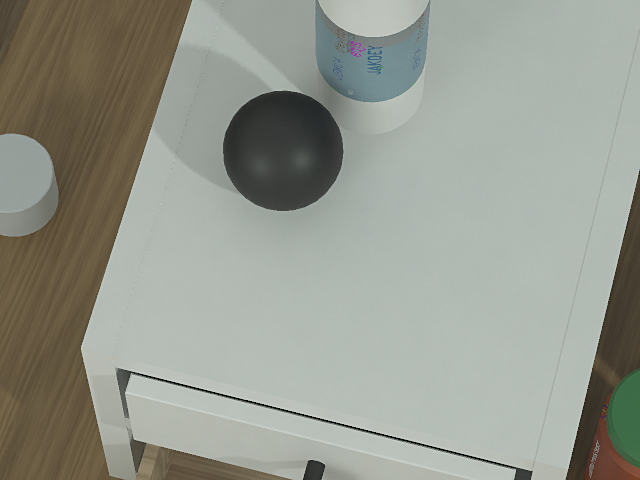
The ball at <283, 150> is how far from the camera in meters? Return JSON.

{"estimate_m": 1.40}

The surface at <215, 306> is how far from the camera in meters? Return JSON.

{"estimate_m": 1.44}

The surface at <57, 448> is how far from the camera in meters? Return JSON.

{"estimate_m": 1.63}

